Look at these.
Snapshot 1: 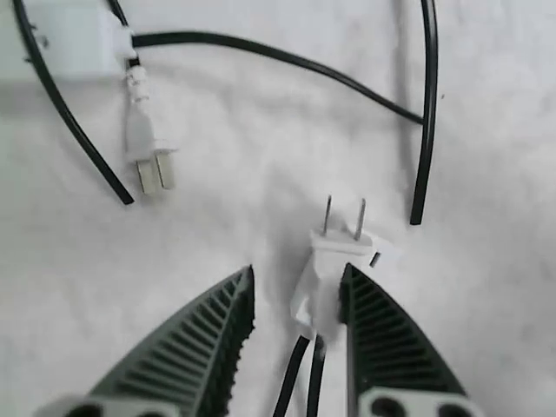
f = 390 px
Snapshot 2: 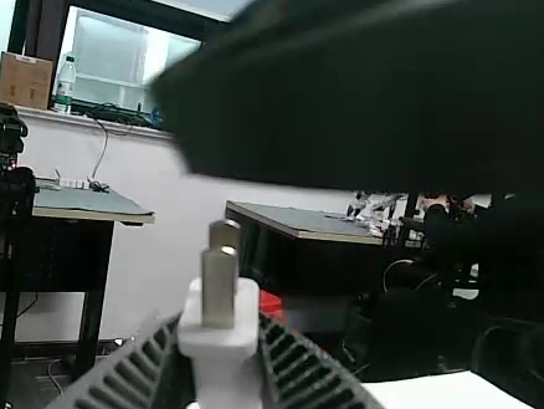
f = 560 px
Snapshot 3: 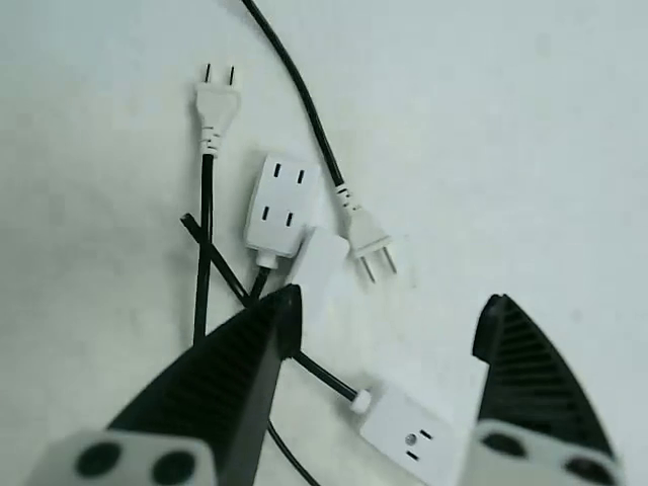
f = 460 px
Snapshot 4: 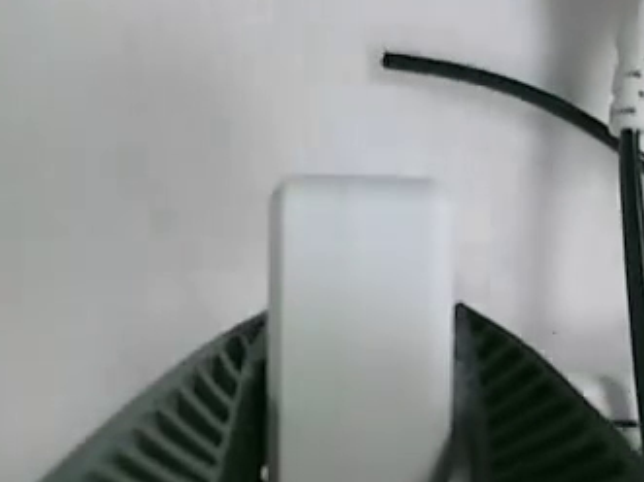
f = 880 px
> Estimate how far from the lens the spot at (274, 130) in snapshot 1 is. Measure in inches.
about 6.6 inches
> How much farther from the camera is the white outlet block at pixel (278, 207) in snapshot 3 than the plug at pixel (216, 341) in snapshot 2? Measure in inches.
4.8 inches
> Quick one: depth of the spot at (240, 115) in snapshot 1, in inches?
about 6.5 inches
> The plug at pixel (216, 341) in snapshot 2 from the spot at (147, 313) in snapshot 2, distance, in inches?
about 86.1 inches
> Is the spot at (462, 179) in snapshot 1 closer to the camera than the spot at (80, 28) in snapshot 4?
yes
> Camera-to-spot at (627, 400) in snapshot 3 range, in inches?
about 9.5 inches
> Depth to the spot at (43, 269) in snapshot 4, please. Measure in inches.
about 8.1 inches
